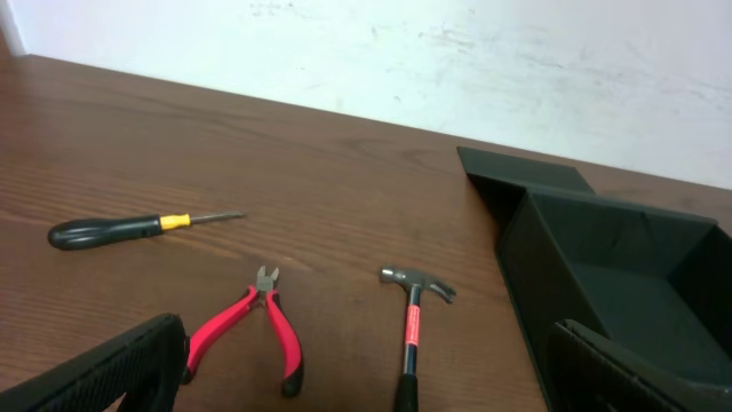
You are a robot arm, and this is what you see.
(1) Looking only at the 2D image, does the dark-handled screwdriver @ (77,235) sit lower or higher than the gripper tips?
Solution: higher
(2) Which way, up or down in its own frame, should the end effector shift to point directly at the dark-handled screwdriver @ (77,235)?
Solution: down
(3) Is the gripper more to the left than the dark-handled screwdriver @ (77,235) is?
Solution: no
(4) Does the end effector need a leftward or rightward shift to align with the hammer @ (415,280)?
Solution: right
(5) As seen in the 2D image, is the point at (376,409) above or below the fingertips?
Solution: below
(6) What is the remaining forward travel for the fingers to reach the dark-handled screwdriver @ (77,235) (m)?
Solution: 0.179m
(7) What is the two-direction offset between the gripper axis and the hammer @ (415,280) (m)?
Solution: 0.041m right and 0.128m down
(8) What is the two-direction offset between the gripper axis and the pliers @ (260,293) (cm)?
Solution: 8.4cm left and 11.6cm down
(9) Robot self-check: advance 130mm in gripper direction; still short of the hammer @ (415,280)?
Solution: yes
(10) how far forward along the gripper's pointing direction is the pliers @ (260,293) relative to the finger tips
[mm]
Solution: 159mm
